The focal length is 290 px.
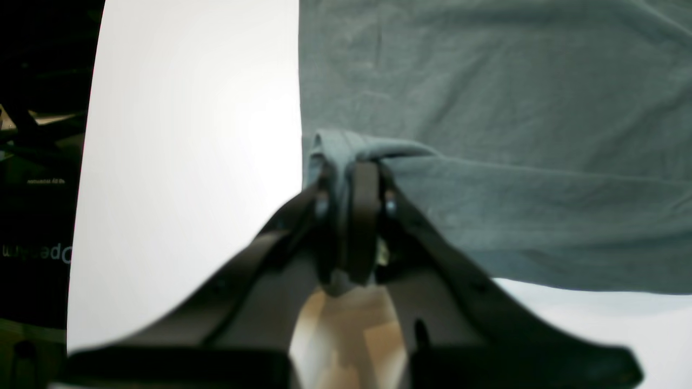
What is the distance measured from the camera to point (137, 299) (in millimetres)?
235

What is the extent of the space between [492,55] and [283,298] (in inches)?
10.01

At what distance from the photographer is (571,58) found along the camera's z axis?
0.23 meters

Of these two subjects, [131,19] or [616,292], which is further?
[131,19]

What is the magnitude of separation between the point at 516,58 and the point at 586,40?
0.190 feet

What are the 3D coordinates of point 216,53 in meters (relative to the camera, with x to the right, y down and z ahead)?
(-0.122, -0.130, 0.264)

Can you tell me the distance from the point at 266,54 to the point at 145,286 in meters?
0.22

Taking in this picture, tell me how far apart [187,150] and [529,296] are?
0.940ft

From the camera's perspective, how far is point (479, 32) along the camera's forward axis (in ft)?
0.80

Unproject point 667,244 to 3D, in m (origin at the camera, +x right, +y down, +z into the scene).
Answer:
(0.224, 0.033, 0.204)

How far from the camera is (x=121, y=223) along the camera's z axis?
0.810ft

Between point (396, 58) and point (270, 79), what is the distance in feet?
0.36

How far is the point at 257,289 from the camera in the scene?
2.62 inches

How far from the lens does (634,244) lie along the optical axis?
206 mm

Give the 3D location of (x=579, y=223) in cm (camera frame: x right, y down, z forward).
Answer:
(16.3, 1.9, 20.9)

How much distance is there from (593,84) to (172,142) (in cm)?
35.1

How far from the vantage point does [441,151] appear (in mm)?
232

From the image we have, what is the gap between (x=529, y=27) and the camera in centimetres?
24.1

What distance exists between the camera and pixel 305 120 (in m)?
0.24
